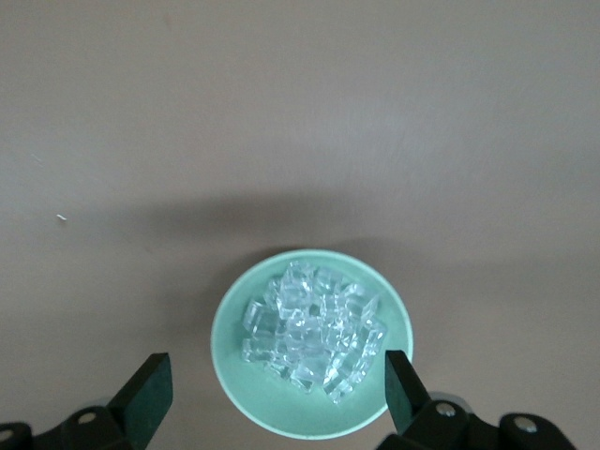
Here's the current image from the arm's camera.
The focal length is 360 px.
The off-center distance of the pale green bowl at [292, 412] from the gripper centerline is 5 mm to the right.
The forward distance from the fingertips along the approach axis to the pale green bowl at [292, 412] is 94 mm.
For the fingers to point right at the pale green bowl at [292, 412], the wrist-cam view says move down.
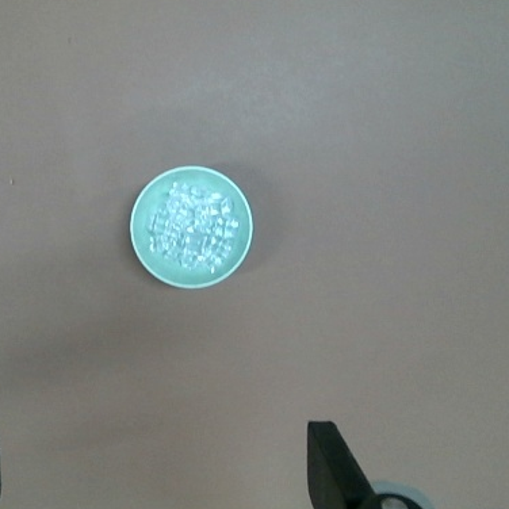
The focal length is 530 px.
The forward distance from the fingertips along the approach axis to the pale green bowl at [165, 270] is 443 mm.
